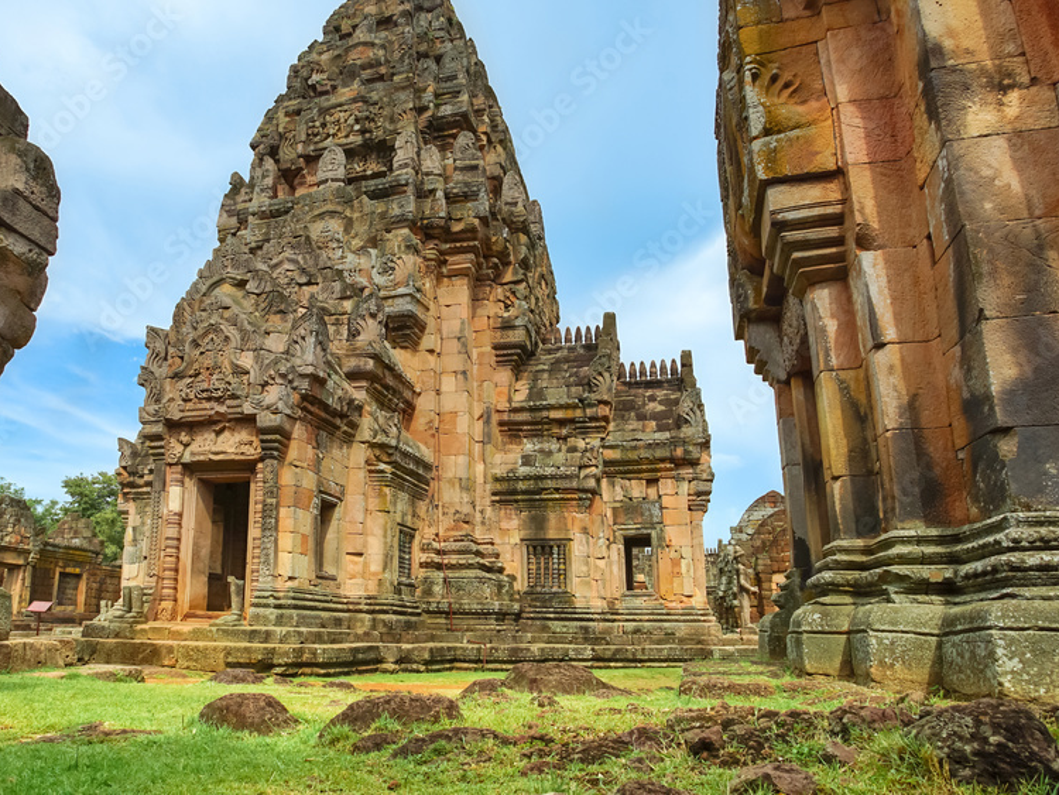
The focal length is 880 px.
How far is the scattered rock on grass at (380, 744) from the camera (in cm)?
365.8
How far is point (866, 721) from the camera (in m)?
3.19
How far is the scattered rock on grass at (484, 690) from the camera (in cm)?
594.5
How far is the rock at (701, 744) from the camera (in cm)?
314.3
